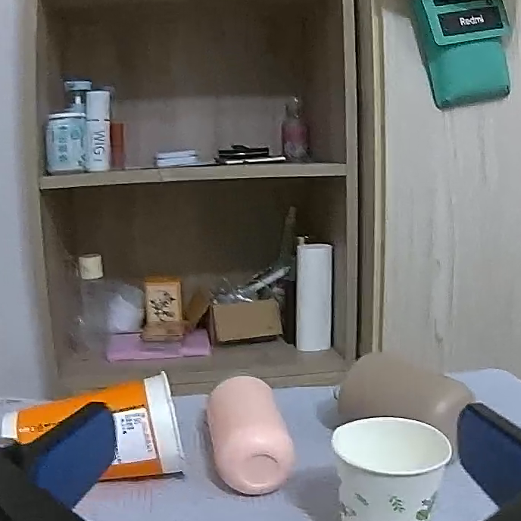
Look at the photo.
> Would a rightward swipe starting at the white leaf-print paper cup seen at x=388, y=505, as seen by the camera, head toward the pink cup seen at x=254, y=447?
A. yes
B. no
B
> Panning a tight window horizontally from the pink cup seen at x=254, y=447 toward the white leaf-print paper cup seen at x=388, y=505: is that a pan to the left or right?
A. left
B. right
B
